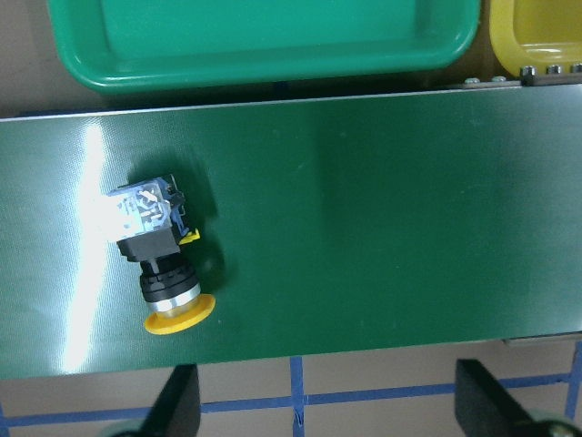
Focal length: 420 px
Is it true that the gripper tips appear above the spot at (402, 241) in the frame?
no

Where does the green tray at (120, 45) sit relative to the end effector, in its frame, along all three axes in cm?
left by 11.1, up by 14.7, forward by 9.8

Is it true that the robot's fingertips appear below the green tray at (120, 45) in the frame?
yes

